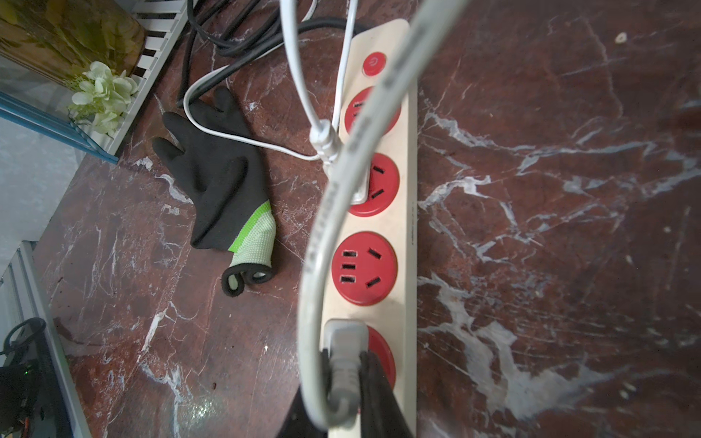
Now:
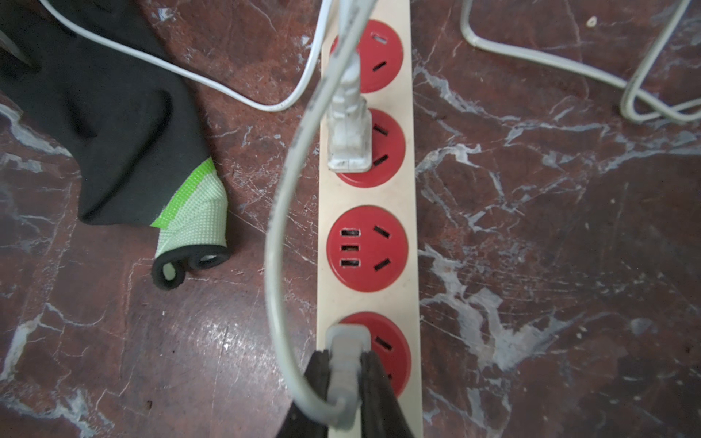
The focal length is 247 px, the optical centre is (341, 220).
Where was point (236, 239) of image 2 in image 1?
[279, 262]
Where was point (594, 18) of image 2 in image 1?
[623, 33]
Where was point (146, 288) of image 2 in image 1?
[222, 296]
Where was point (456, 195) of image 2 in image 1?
[464, 226]
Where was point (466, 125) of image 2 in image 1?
[475, 158]
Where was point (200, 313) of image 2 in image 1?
[252, 318]
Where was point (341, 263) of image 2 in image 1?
[341, 279]
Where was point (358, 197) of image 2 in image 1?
[358, 224]
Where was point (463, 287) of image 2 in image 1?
[471, 318]
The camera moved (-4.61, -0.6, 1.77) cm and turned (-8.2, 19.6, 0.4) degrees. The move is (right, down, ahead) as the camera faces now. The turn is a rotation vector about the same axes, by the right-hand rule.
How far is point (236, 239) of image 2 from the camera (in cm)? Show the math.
Same point in image 1: (279, 262)
Lens distortion: small
Without the rotation = (279, 262) rotated by (8.2, -19.6, -0.4) degrees = (178, 231)
Parallax in x = 178 - 236 = -58 px
Pixels from centre = 178 - 341 = -163 px
Depth = (focal length * move right - pixels from centre * move ahead) / parallax = (247 * (-4.61) - (-163) * 1.77) / (-58) = (-1138.67 - (-288.51)) / (-58) = -850.16 / (-58) = 14.7 cm
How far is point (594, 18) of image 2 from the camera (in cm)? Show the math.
Same point in image 1: (623, 33)
Lens distortion: small, but non-square pixels can throw off triangulation
Estimated depth ~ 14.3 cm
